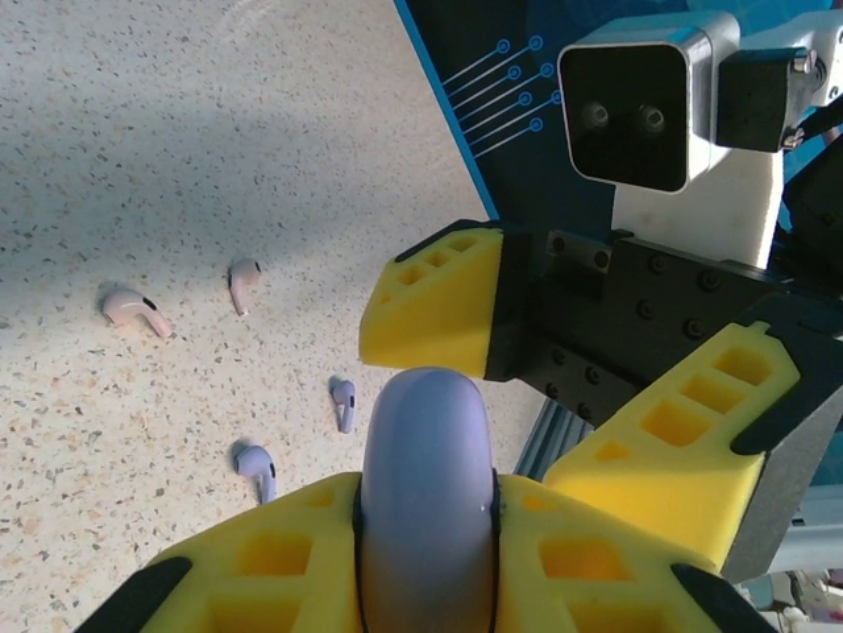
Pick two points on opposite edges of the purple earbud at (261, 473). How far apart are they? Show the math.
Actual size ≈ 2.6 cm
Edge pixels: (243, 450), (274, 490)
Size in the image = √((274 - 243)² + (490 - 450)²) = 51 px
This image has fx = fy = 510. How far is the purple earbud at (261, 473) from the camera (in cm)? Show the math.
Distance = focal length · actual size / size in the image = 510 · 2.6 / 51 = 26.0 cm
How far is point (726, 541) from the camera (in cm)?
9.5
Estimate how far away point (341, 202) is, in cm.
40.8
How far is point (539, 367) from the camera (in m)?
0.20
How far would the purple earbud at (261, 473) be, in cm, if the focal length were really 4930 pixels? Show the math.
Distance = focal length · actual size / size in the image = 4930 · 2.6 / 51 = 251.3 cm
